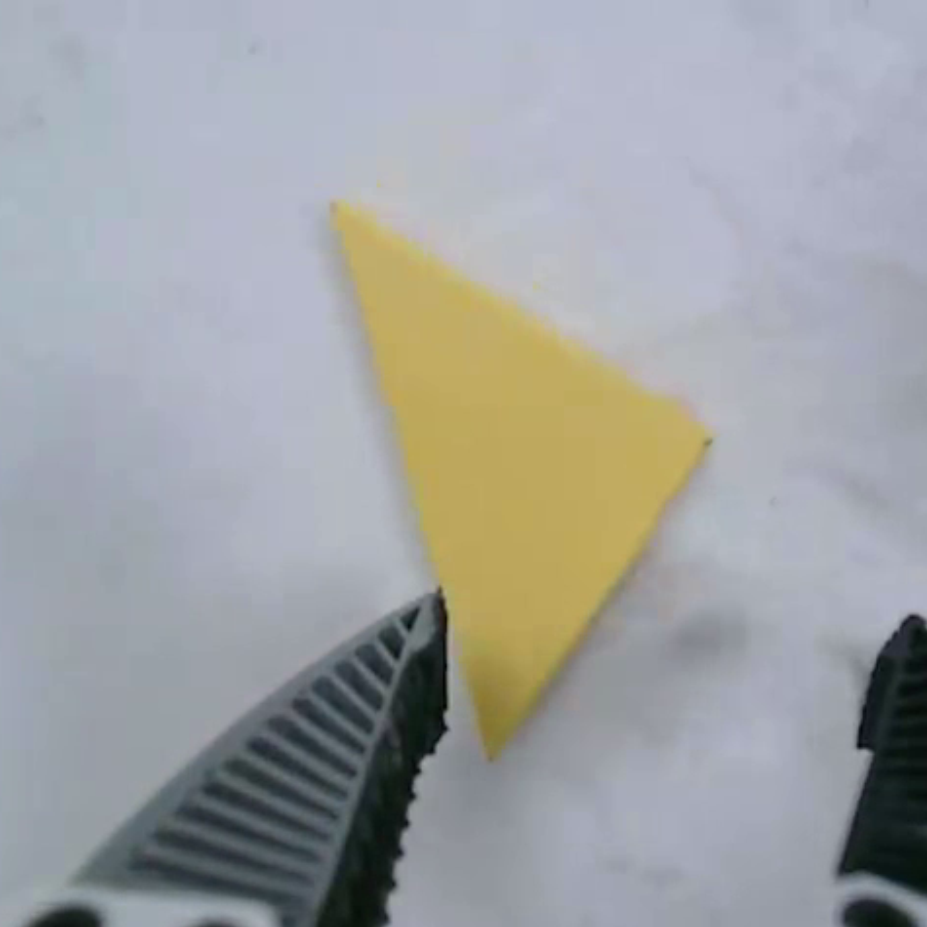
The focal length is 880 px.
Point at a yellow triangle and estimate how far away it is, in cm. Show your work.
Location: (547, 463)
Endpoints: (411, 481), (675, 406)
Apparent size = sqrt((675 - 411)^2 + (481 - 406)^2) = 274 px
Physical size: about 4.9 cm
Distance = focal length * physical size / apparent size = 880 * 4.9 / 274 = 15.7 cm
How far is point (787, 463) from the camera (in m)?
0.145
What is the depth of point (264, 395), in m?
0.163
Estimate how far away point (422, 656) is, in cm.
11.1
